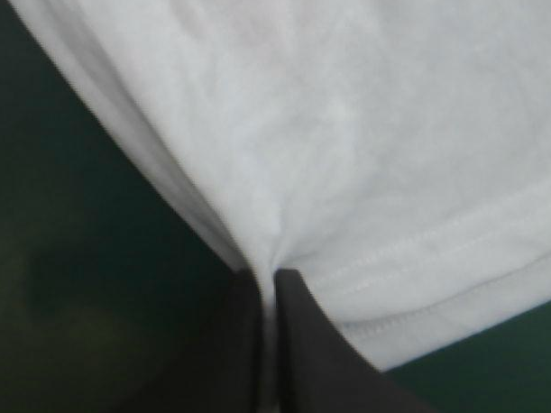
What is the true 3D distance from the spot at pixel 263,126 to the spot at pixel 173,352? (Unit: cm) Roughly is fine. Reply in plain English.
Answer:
From the spot at pixel 263,126 to the spot at pixel 173,352 it is 7 centimetres.
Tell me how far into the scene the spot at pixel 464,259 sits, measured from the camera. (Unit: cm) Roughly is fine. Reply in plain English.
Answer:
The spot at pixel 464,259 appears at a camera distance of 13 centimetres.
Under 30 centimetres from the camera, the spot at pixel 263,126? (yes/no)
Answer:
yes
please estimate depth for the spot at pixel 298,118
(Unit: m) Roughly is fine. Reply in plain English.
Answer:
Seen from the camera, the spot at pixel 298,118 lies at a depth of 0.13 metres.
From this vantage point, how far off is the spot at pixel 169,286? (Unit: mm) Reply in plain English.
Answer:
The spot at pixel 169,286 has a depth from the camera of 120 millimetres.
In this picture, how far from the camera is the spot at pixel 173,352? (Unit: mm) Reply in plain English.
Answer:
In this image, the depth of the spot at pixel 173,352 is roughly 123 millimetres.
